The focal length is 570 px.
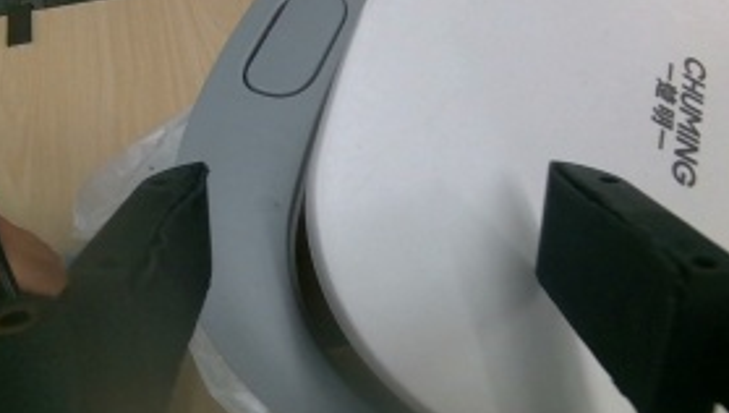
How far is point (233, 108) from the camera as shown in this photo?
0.150 metres

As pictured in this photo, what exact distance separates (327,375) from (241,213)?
0.043 metres

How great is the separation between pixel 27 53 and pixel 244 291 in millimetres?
433

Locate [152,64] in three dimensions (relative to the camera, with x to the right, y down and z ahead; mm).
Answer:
(-176, -118, 454)

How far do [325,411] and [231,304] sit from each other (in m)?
0.031

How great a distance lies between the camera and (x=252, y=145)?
14.3cm

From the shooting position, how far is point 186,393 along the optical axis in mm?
350

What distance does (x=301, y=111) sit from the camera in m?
0.147

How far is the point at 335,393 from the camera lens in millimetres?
122

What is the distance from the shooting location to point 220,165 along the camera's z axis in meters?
0.142

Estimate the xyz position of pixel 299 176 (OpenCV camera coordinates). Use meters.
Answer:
(-0.016, -0.008, 0.139)

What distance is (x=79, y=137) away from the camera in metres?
0.420

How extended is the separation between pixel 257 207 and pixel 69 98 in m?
0.374

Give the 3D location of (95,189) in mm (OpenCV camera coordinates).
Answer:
(-82, -5, 167)

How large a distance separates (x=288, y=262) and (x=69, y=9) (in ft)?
1.496

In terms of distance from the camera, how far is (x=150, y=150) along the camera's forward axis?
18.3 cm

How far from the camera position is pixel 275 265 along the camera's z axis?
0.131 meters
